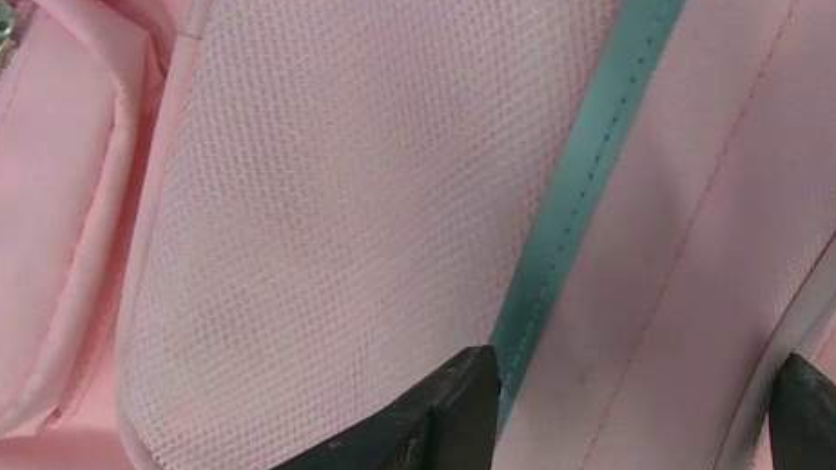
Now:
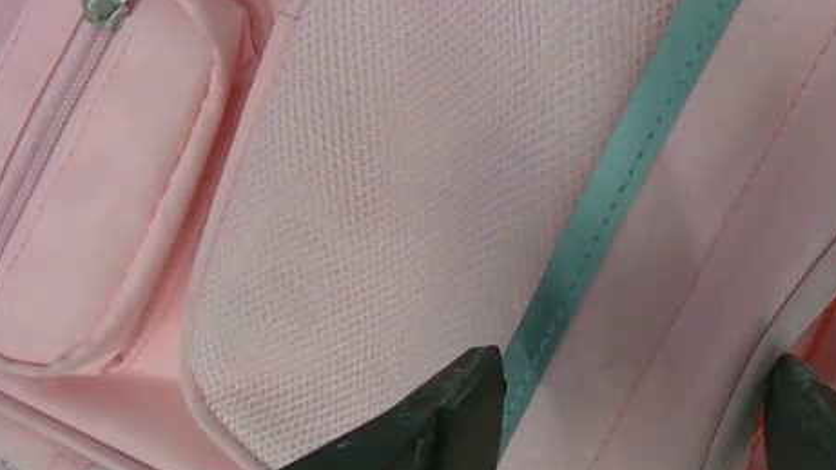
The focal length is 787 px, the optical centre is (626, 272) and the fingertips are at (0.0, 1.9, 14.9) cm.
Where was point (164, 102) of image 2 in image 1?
[66, 140]
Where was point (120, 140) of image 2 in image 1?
[24, 185]
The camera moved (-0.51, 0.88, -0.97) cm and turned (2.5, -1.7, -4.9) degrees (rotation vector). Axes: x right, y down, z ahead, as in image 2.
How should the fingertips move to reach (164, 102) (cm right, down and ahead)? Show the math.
In image 1: (66, 140)
Lens distortion: small
With the camera's turn undone = (66, 140) rotated by (-2.5, 1.7, 4.9) degrees = (116, 132)
Parallax in x = 116 - 164 = -48 px
Pixels from centre = 116 - 626 = -510 px
Depth = (focal length * move right - pixels from centre * move ahead) / parallax = (787 * (-0.51) - (-510) * (-0.97)) / (-48) = (-401.37 - 494.7) / (-48) = -896.07 / (-48) = 18.7 cm
Right of the camera = (x - centre x) * depth / focal length = (164 - 626) * 18.7 / 787 = -11.0 cm
Down from the camera = (y - centre y) * depth / focal length = (102 - 272) * 18.7 / 787 = -4.0 cm
From the fingertips = (right, down, depth) - fingertips = (-11.0, -4.0, 18.7) - (0.0, 1.9, 14.9) = (-11.0, -5.9, 3.8) cm
Is that point where the fingertips would close? no
